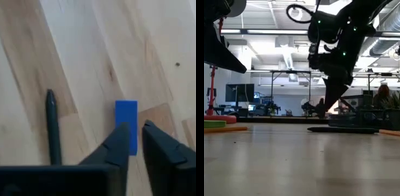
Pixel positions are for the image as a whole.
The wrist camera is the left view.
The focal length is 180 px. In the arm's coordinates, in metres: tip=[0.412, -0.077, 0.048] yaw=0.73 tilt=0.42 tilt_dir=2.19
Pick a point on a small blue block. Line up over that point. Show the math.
Small blue block: pixel (127, 112)
Going straight down, the gripper lands at: (129, 122)
Error right in the picture ~ -0.003 m
Error up in the picture ~ 0.009 m
Picture right, in the arm's axes = (cos(yaw), sin(yaw)) = (cos(0.73), sin(0.73)) = (0.745, 0.667)
Picture up, in the arm's axes = (-sin(yaw), cos(yaw)) = (-0.667, 0.745)
Move = error right * picture right + error up * picture up = -0.003 * (0.745, 0.667) + 0.009 * (-0.667, 0.745) = (-0.008, 0.005) m
Target = tip + move = (0.412, -0.077) + (-0.008, 0.005) = (0.404, -0.072) m
Length of the move = sqrt((-0.008)**2 + 0.005**2) = 0.009 m
Already lined up (within 0.02 m)? 0.009 < 0.02, so yes
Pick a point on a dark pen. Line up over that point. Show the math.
Dark pen: pixel (53, 130)
Going straight down, the gripper lands at: (129, 122)
Error right in the picture ~ -0.068 m
Error up in the picture ~ -0.008 m
Picture right, in the arm's axes = (cos(yaw), sin(yaw)) = (cos(0.73), sin(0.73)) = (0.745, 0.667)
Picture up, in the arm's axes = (-sin(yaw), cos(yaw)) = (-0.667, 0.745)
Move = error right * picture right + error up * picture up = -0.068 * (0.745, 0.667) + (-0.008) * (-0.667, 0.745) = (-0.045, -0.051) m
Target = tip + move = (0.412, -0.077) + (-0.045, -0.051) = (0.367, -0.128) m
Length of the move = sqrt((-0.045)**2 + (-0.051)**2) = 0.068 m
Already lined up (within 0.02 m)? 0.068 >= 0.02, so no
